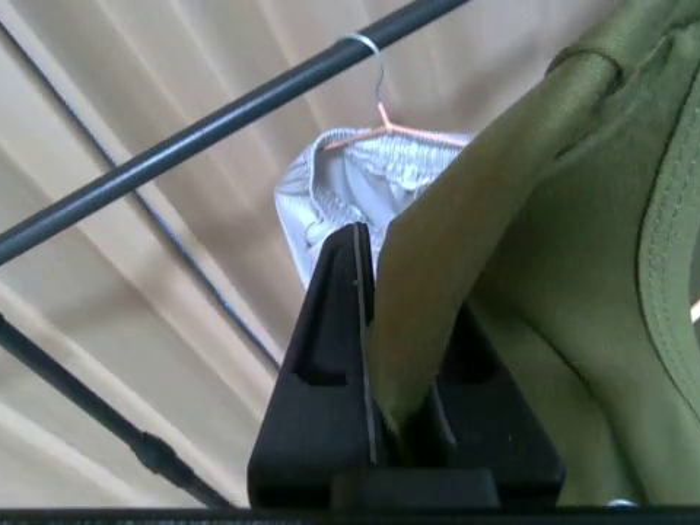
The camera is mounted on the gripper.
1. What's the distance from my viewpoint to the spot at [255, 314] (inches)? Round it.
30
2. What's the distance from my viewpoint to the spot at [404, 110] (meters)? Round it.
0.70
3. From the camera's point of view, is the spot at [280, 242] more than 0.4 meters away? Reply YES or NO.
YES
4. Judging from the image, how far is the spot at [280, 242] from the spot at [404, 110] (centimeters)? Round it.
29
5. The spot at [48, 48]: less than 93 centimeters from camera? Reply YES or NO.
YES
